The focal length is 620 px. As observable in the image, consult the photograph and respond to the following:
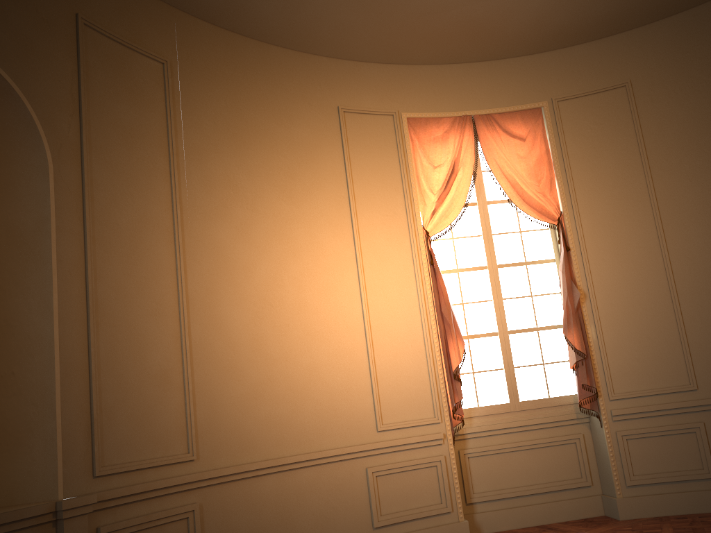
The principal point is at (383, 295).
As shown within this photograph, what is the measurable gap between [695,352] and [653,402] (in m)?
0.55

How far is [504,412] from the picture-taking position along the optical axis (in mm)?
5437

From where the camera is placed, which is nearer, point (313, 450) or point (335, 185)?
point (313, 450)

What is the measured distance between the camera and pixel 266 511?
4246 millimetres

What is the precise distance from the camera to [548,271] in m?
5.75

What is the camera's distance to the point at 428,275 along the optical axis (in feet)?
17.6

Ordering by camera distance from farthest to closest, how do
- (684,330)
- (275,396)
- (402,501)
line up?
(684,330)
(402,501)
(275,396)

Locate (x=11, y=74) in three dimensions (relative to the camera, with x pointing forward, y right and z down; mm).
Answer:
(3317, -2007, -1188)

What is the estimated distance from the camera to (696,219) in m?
5.26

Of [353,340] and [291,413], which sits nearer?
[291,413]

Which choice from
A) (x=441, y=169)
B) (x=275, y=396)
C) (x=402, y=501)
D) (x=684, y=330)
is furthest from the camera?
(x=441, y=169)

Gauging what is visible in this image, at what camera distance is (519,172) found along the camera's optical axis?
5.70 m

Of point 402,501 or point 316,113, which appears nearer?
point 402,501

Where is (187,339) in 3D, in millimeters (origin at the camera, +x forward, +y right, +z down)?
(4055, -1292, 291)

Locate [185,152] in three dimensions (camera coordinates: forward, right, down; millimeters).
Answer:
(4393, -1419, -1018)

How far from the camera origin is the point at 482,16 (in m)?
5.19

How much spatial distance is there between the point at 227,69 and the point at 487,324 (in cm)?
308

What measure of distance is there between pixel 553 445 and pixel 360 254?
239 cm

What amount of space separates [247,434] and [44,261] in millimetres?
1724

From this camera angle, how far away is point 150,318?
12.7 ft

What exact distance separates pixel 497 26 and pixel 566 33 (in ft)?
2.35

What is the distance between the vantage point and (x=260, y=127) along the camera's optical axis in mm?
4948

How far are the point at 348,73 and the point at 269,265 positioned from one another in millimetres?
2032
